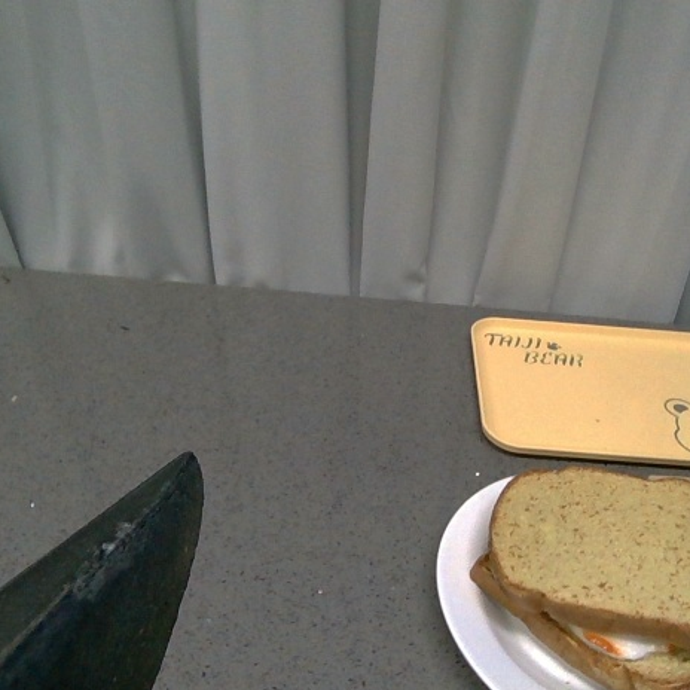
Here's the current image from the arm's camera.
### Quick sanity check: is the plate at x=513, y=662 closer than 0.19 m to the end effector tips?
A) No B) Yes
A

